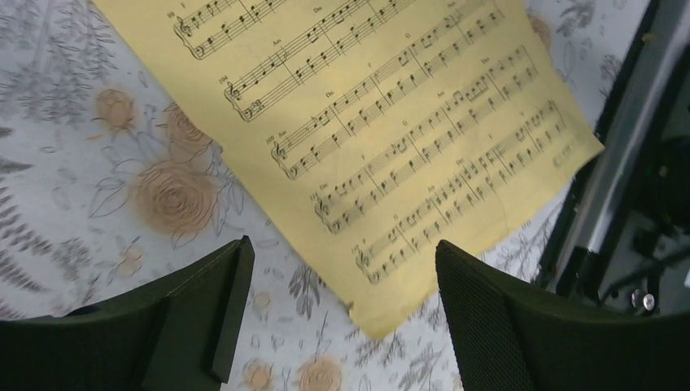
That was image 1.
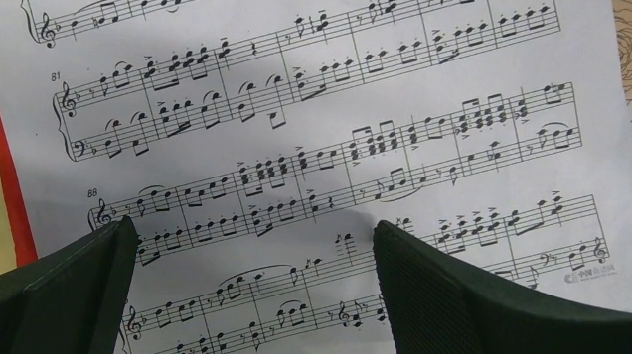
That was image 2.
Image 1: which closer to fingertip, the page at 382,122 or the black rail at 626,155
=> The page
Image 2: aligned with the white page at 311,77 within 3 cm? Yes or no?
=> No
